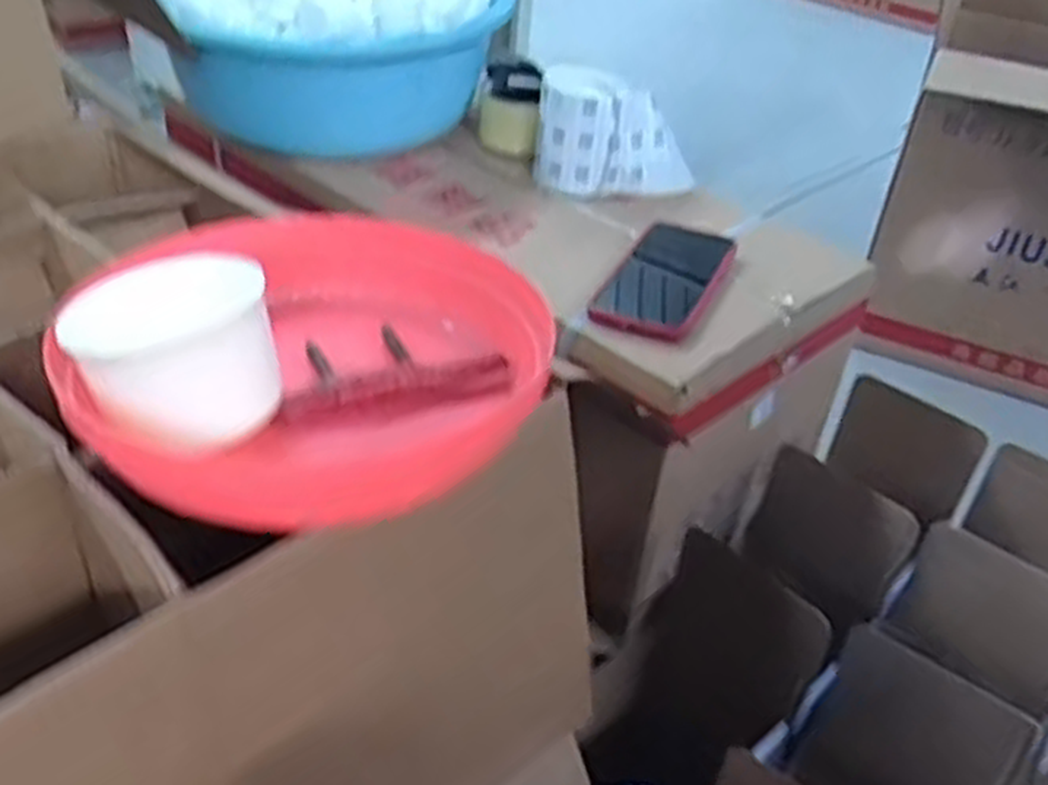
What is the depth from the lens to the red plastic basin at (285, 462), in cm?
50.5
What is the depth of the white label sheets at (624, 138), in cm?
94.4
